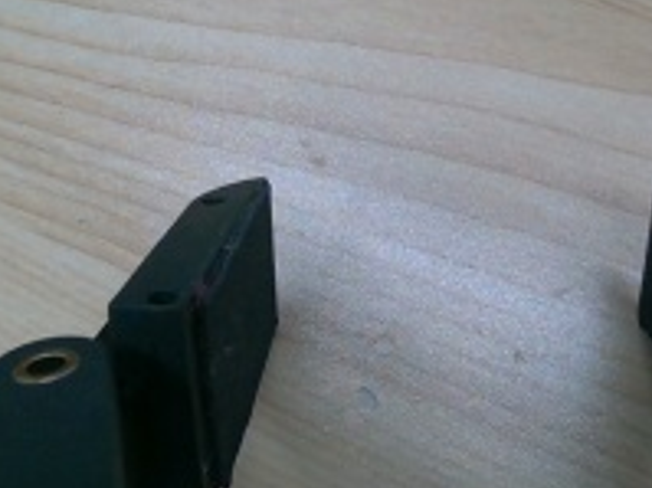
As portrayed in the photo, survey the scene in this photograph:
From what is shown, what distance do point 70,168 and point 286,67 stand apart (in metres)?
0.042

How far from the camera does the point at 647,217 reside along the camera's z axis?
110 millimetres

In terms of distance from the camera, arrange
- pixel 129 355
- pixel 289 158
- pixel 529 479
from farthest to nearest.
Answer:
pixel 289 158
pixel 529 479
pixel 129 355

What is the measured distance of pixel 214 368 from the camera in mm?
71

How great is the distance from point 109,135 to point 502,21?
0.246 ft

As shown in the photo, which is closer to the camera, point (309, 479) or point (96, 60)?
point (309, 479)

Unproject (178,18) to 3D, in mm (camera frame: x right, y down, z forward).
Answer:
(-28, -44, 140)

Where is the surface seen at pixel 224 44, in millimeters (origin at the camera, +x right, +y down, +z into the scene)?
(-19, -38, 135)

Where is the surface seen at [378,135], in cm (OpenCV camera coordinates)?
(0.9, -1.9, 12.3)

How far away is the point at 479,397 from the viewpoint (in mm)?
101

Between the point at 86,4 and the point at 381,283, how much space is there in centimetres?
8.4

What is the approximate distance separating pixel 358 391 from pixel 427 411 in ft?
0.034

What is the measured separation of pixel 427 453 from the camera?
0.099 metres

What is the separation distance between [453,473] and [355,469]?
0.013 meters

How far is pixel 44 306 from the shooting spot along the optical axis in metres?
0.116

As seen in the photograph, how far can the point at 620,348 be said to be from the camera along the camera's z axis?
0.334 ft

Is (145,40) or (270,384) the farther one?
(145,40)

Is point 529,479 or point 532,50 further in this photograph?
point 532,50

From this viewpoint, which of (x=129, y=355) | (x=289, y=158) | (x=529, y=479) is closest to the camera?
(x=129, y=355)

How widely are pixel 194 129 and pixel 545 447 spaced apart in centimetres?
7.8

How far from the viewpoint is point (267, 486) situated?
0.328 feet

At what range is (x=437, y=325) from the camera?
10.7cm

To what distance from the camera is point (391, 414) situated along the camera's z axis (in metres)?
0.102
